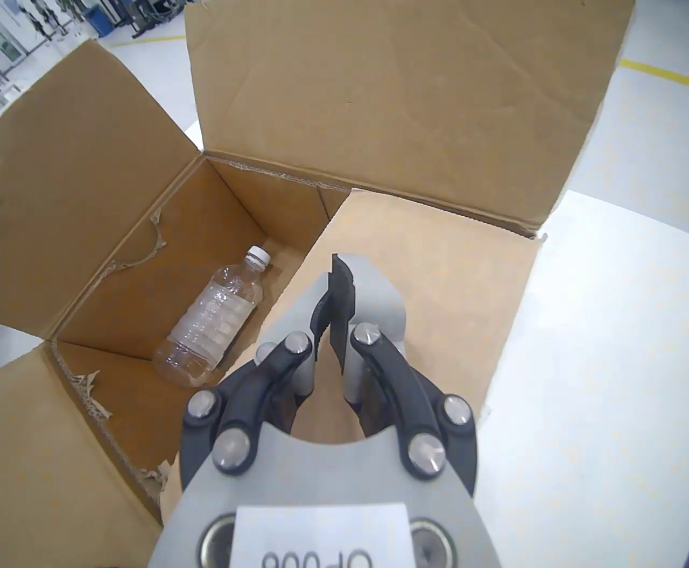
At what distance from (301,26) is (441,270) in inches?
6.84

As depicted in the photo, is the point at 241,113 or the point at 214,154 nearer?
the point at 241,113

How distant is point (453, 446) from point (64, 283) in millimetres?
299

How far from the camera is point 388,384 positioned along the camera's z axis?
0.07m

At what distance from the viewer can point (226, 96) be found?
21.4cm

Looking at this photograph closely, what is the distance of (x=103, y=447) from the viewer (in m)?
0.15

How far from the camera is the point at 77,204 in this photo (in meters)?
0.20

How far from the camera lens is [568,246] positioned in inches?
10.96

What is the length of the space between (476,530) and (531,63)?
0.17 metres

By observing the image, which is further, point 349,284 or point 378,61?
point 378,61

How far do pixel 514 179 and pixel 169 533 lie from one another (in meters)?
0.18

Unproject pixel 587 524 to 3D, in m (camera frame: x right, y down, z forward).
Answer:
(0.212, 0.208, 0.180)

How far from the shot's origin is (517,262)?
0.13 meters

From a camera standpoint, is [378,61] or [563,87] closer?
[563,87]

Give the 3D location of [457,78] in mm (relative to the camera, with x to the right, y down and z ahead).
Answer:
(63, -101, 124)

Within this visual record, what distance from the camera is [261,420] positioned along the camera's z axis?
0.214 ft

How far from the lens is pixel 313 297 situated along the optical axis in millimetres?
109

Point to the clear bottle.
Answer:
(215, 322)
